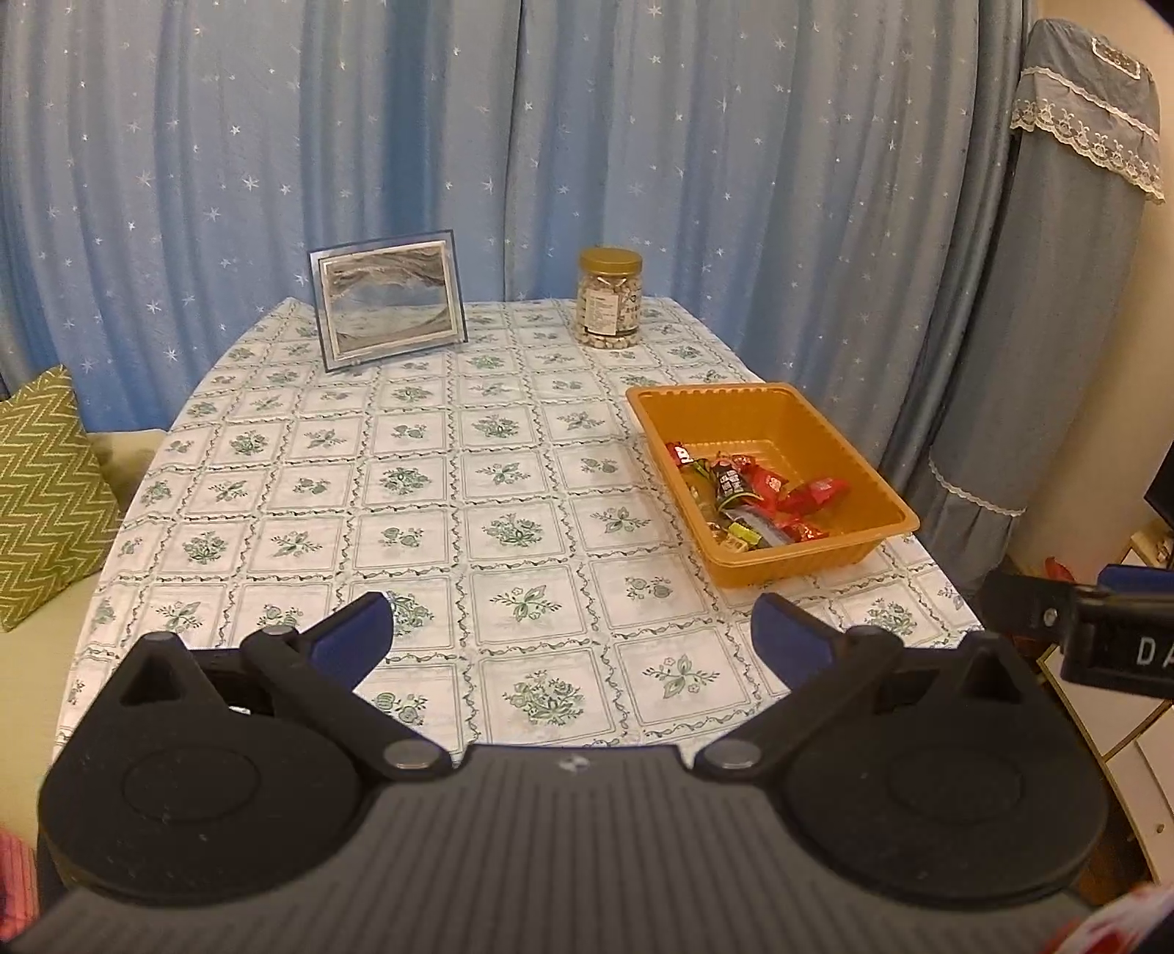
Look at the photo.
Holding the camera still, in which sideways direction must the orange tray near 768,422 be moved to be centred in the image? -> left
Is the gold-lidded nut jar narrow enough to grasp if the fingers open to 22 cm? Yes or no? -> yes
